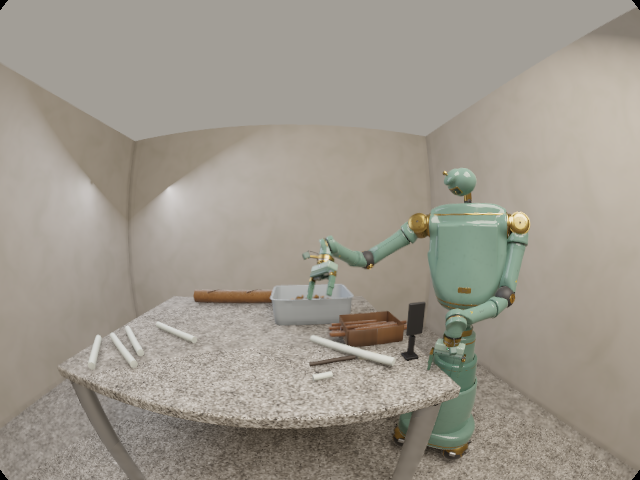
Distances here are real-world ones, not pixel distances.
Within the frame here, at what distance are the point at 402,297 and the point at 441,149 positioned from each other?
191.2 centimetres

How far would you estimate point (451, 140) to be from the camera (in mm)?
2252

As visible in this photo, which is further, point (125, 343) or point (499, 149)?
point (499, 149)

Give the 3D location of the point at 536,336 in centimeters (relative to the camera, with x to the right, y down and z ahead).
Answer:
(163.9, 73.1, 115.6)

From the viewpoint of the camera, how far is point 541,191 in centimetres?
117.5

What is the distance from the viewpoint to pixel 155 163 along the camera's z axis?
2428mm

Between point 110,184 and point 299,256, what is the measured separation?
250.9 cm

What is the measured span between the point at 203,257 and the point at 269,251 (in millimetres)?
805

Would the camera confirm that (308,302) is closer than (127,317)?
Yes

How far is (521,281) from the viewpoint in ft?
4.574

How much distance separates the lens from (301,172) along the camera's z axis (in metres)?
2.642

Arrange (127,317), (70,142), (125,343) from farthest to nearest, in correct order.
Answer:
(127,317)
(70,142)
(125,343)

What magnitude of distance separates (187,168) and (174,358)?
7.852ft

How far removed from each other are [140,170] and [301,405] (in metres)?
3.248

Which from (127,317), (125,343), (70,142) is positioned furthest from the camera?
(127,317)

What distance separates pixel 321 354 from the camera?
0.948 m

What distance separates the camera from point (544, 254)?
117.3 centimetres

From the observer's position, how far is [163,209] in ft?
8.106

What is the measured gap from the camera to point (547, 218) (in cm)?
113.9

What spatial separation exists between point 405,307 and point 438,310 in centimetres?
43.8

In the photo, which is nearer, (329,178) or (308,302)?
(308,302)

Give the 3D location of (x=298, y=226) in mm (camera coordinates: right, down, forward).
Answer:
(-242, -152, 2663)

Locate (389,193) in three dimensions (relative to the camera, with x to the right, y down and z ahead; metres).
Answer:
(0.845, -0.565, 2.766)
